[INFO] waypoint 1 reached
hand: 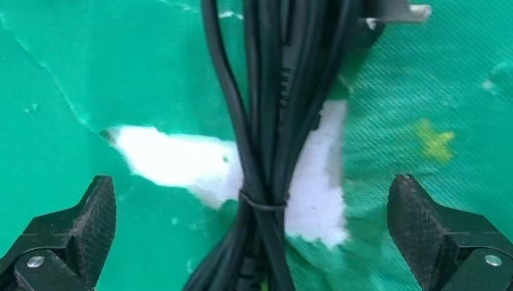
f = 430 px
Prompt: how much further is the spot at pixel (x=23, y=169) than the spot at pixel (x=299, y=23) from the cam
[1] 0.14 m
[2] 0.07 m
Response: 2

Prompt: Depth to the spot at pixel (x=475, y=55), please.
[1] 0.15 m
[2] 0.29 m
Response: 1

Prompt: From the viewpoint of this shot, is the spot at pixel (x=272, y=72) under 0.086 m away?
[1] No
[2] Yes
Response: 1

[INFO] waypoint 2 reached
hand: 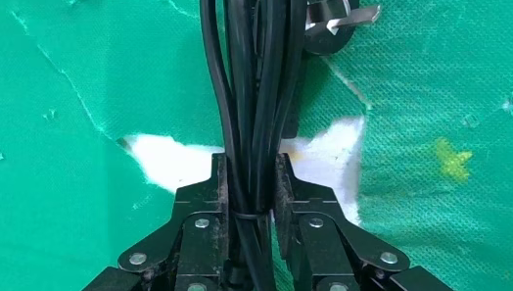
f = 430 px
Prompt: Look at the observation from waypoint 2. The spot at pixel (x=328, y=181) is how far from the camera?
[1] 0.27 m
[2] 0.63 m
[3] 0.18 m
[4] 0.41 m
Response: 3

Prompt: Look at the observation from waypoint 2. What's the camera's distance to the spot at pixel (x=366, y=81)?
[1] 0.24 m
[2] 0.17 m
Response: 2

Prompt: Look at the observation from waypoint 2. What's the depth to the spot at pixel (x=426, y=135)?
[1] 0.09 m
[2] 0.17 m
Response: 2

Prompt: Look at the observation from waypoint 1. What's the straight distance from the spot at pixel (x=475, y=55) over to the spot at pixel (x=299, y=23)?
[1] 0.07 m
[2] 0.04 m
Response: 1

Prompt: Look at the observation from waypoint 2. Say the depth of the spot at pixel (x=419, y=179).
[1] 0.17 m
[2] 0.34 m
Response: 1

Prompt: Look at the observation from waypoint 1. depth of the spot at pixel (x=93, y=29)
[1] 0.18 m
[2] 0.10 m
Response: 1

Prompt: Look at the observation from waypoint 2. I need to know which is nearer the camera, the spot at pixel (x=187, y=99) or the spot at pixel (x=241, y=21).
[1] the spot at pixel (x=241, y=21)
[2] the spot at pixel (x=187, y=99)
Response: 1

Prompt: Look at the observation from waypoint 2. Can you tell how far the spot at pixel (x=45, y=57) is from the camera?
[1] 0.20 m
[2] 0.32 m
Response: 1

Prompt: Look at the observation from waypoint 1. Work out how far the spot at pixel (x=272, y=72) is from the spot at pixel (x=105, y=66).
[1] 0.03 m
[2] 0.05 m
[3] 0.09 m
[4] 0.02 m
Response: 3

